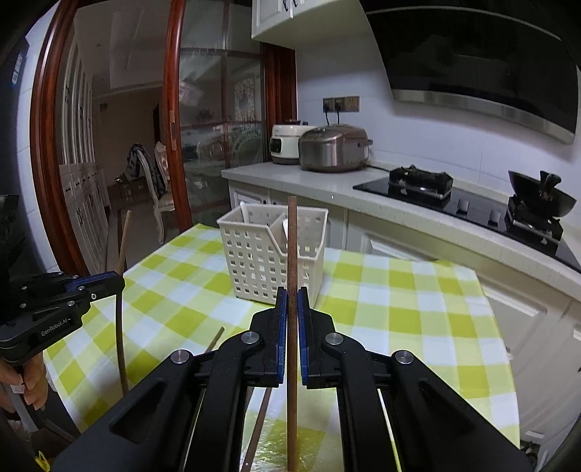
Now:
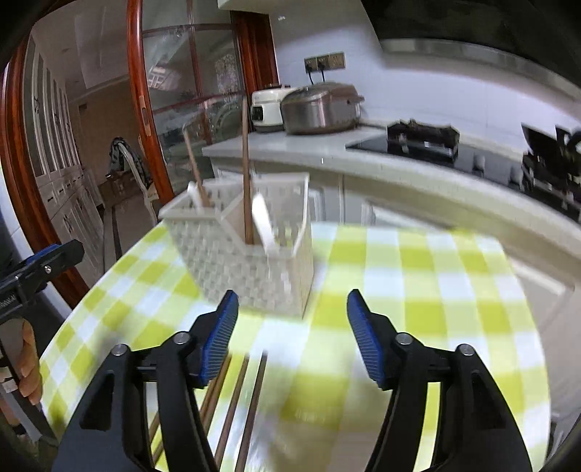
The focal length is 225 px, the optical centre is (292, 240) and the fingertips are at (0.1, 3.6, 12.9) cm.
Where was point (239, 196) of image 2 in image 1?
[280, 216]
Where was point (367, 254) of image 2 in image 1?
[363, 274]
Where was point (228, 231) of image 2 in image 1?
[272, 241]
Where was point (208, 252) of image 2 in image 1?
[250, 256]
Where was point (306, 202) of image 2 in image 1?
[324, 229]
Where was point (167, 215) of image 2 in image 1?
[224, 224]
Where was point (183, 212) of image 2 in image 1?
[238, 223]
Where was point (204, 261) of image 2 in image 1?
[244, 264]
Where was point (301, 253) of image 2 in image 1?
[317, 266]
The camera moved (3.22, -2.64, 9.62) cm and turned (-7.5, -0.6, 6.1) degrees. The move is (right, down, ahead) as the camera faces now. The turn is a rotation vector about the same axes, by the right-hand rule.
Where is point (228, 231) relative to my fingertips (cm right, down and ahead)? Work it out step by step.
In image 1: (272, 241)
Lens distortion: small
Corrected for the turn = (272, 241) rotated by (7.5, 0.6, -6.1) degrees = (273, 213)
Disparity in x = 273 - 228 = 45 px
Pixels from centre = 273 - 292 = -19 px
Depth = (focal length * move right - pixels from centre * move ahead) / disparity = (225 * 3.22 - (-19) * 9.62) / 45 = (724.5 - (-182.78)) / 45 = 907.28 / 45 = 20.2 cm
Right of the camera: about -5.9 cm
Down from the camera: about -0.8 cm
From the fingertips = (right, down, depth) - fingertips = (-5.9, -0.8, 20.2) - (0.1, 3.6, 12.9) = (-6.0, -4.4, 7.3) cm
Between the fingers? no
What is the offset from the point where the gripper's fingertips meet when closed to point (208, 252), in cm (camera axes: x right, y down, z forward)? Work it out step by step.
In image 1: (250, 256)
Lens distortion: too large to triangulate
Depth by eye: about 22.6 cm
Right of the camera: about -8.9 cm
Down from the camera: about 1.3 cm
From the fingertips = (right, down, depth) - fingertips = (-8.9, 1.3, 22.6) - (0.1, 3.6, 12.9) = (-9.0, -2.3, 9.7) cm
Between the fingers? no
